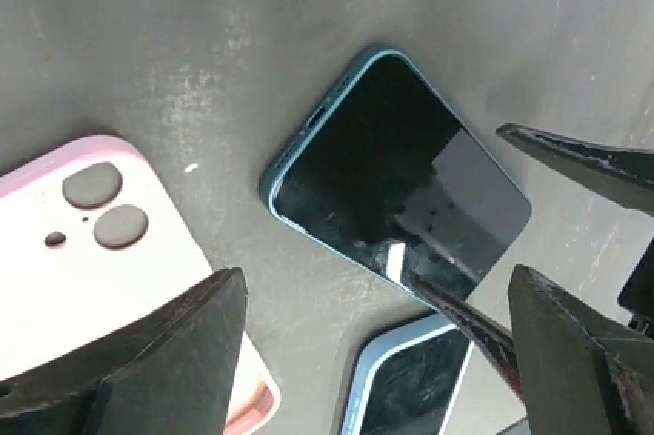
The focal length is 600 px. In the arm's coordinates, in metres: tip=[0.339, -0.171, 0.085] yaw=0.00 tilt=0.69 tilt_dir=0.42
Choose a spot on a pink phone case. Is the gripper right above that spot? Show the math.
Pink phone case: at (56, 251)
Where the gripper would land: (245, 165)
Gap right in the image ≈ -0.061 m
Gap up in the image ≈ -0.005 m
Image right, in the arm's axes = (cos(yaw), sin(yaw)) = (cos(0.00), sin(0.00)) = (1.000, 0.000)
Image up, in the arm's axes = (-sin(yaw), cos(yaw)) = (0.000, 1.000)
Move = gap right * image right + gap up * image up = -0.061 * (1.000, 0.000) + (-0.005) * (0.000, 1.000) = (-0.061, -0.005) m
New position = tip + move = (0.339, -0.171) + (-0.061, -0.005) = (0.278, -0.176) m
Distance to move = sqrt((-0.061)^2 + (-0.005)^2) = 0.061 m
Lined up (within 0.02 m)? 0.061 >= 0.02, so no
